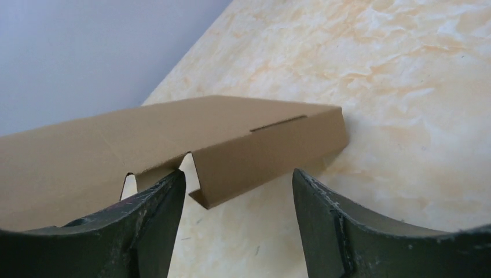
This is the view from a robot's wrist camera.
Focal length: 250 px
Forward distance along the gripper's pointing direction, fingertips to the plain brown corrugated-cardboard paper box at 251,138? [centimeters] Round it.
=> 2
